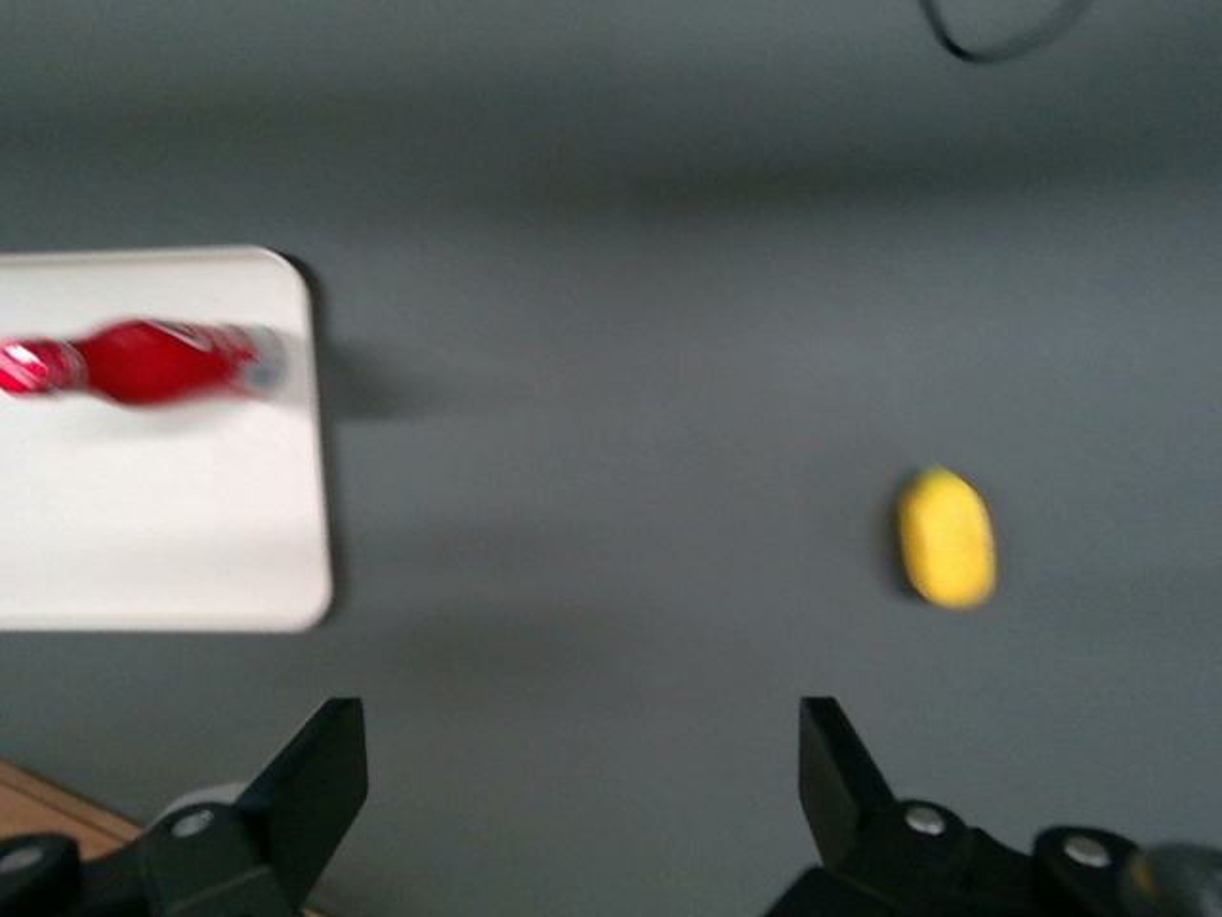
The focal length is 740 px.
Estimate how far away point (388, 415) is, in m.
0.497
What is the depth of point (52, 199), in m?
0.485
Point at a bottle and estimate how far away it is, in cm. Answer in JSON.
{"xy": [142, 362], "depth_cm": 38.4}
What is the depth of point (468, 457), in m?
0.498
